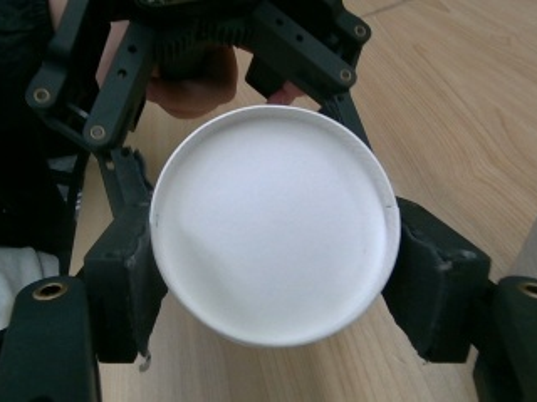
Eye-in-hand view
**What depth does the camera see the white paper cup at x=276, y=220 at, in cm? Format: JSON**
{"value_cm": 8.1}

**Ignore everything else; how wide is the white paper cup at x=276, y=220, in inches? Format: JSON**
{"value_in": 2.1}

